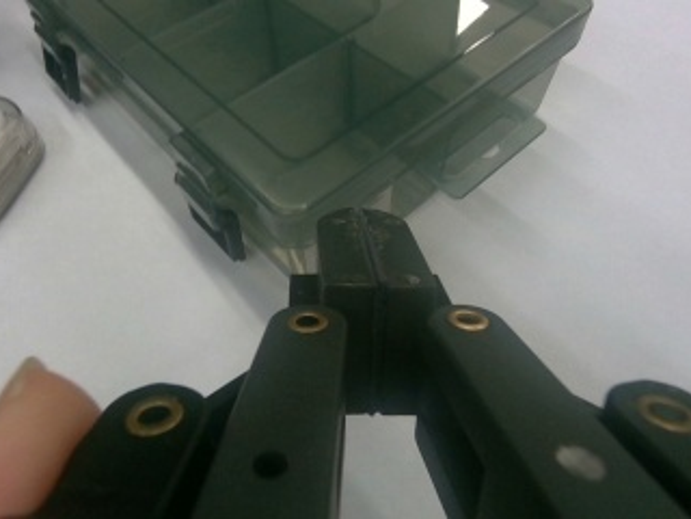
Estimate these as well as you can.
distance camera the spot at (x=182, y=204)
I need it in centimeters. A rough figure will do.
18

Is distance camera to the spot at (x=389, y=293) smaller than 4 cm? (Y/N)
N

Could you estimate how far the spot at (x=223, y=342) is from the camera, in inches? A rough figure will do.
6

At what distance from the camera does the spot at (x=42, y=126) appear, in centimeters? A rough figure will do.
20

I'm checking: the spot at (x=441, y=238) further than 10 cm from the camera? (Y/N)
Y

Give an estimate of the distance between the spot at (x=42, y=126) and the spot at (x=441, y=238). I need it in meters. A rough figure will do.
0.18

